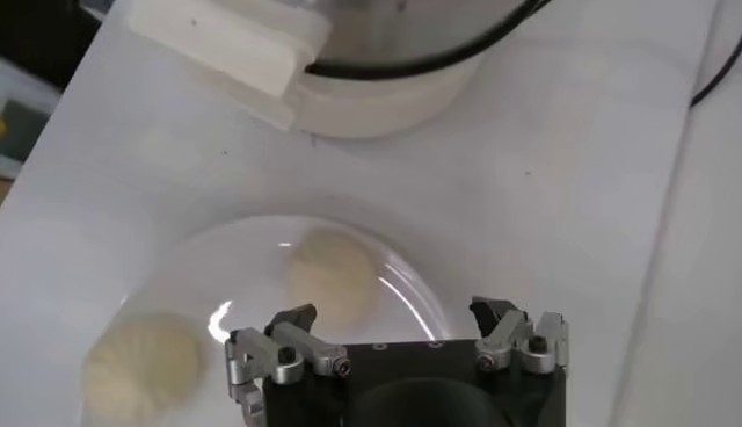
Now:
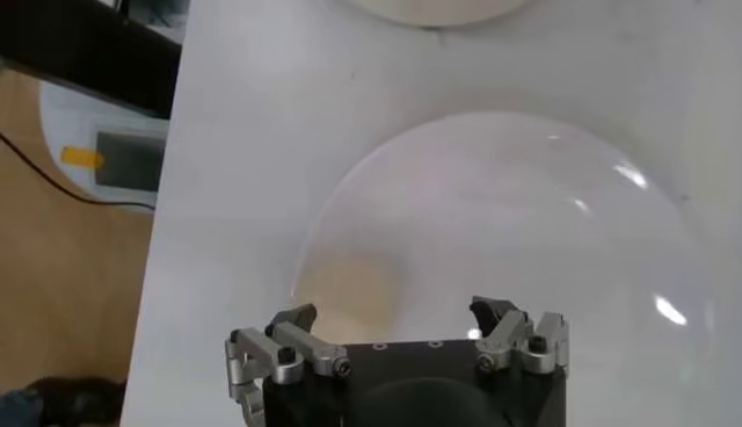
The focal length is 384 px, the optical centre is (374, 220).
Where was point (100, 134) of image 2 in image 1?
[10, 101]
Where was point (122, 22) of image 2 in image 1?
[64, 4]
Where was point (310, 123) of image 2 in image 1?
[172, 179]
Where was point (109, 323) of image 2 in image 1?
out of view
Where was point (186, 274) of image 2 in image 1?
[1, 292]
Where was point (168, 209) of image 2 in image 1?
[4, 224]
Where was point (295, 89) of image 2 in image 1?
[167, 144]
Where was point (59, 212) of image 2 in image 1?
out of view
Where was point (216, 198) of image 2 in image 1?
[59, 226]
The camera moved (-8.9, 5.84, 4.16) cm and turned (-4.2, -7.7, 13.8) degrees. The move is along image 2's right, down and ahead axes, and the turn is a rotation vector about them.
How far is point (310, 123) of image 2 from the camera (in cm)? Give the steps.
Match in image 1: (172, 179)
Lens distortion: small
With the camera's turn undone = (172, 179) rotated by (4.2, 7.7, -13.8) degrees = (226, 195)
Shift in x = 226 − 310 = -84 px
Pixels from centre = 226 − 374 = -148 px
Depth = (focal length × move right − pixels from centre × move ahead) ÷ shift = (384 × (-8.9) − (-148) × 4.16) ÷ (-84) = (-3417.6 − (-615.68)) ÷ (-84) = -2801.92 ÷ (-84) = 33.4 cm
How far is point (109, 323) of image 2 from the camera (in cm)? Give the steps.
Match in image 1: out of view, so can't triangulate
Estimated depth ≈ 107.7 cm
